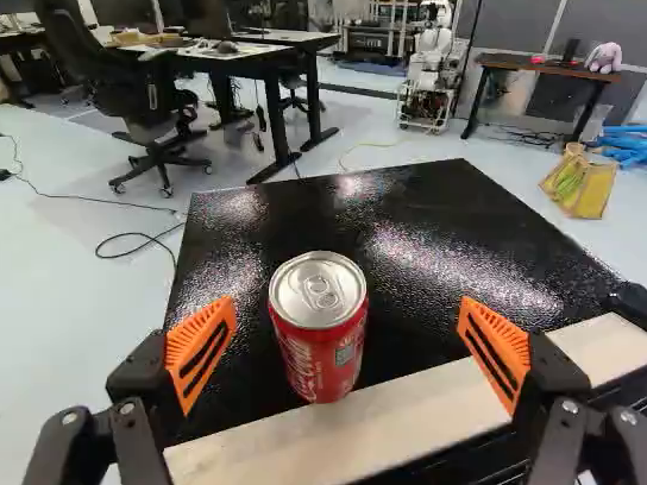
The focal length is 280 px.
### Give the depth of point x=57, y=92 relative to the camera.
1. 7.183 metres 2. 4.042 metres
2.

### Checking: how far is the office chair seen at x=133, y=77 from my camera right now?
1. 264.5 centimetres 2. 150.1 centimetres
2.

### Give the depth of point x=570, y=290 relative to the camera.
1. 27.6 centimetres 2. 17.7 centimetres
1.

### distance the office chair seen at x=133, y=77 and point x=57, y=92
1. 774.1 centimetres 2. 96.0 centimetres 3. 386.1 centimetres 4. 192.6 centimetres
3.

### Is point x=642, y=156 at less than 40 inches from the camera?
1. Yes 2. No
2.

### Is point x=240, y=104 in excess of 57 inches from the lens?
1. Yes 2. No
1.

